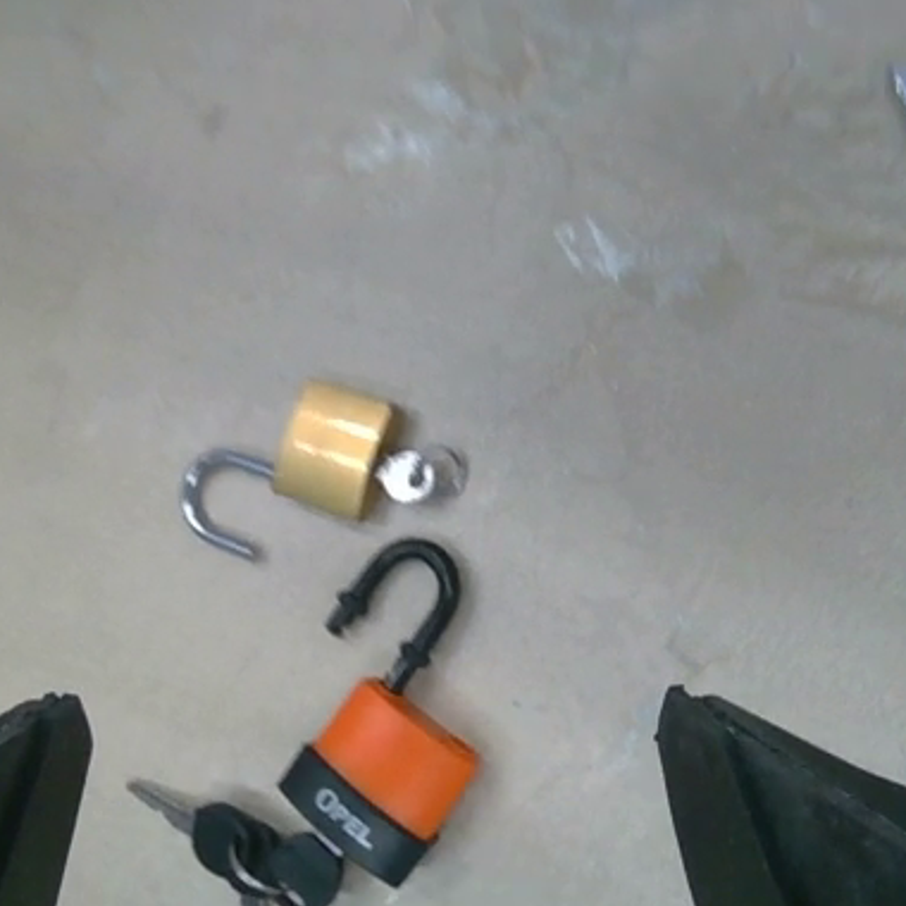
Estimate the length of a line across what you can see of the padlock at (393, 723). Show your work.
Real size ~ 9.1 cm
Edges: (353, 862), (445, 550)
Size in the image = sqrt((445 - 353)**2 + (862 - 550)**2) = 325 px
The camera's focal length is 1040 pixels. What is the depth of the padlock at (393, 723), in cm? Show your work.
Depth = focal length * real size / size in the image = 1040 * 9.1 / 325 = 29.1 cm
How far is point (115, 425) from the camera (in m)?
0.354
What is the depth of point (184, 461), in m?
0.343
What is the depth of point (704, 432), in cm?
28.4
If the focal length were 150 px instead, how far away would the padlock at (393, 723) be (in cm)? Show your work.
Depth = focal length * real size / size in the image = 150 * 9.1 / 325 = 4.2 cm
